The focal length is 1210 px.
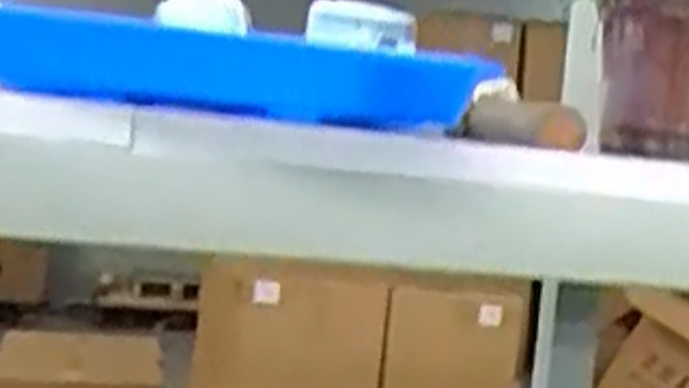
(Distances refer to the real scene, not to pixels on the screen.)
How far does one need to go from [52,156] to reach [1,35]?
0.195 ft

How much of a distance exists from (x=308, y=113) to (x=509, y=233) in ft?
0.38

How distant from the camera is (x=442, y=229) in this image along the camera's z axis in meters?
0.60

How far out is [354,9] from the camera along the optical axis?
66.5cm

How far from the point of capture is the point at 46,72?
548 millimetres

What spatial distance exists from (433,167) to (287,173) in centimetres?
7.3

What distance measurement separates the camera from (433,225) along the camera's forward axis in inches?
23.67

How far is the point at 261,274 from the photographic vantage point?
105.75 inches

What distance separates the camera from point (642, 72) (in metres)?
0.71

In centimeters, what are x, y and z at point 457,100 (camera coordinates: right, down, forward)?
(5.2, -4.3, 55.5)

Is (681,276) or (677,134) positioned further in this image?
(677,134)

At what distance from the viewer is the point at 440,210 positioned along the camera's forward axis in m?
0.59

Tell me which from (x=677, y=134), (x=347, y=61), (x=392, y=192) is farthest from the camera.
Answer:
(x=677, y=134)

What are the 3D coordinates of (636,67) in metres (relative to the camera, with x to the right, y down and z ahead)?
(0.175, -0.076, 0.718)

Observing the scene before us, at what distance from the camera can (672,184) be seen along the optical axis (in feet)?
1.93

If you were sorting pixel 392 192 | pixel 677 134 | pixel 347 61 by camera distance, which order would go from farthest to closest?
pixel 677 134
pixel 392 192
pixel 347 61

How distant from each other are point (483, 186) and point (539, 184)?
28mm

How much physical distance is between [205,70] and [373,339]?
2359 mm

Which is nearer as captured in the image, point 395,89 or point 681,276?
point 395,89

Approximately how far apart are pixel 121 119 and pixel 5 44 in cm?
5.7

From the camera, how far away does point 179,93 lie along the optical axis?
568 millimetres

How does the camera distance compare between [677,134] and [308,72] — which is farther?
[677,134]

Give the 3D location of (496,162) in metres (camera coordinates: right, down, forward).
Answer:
(0.073, -0.015, 0.579)
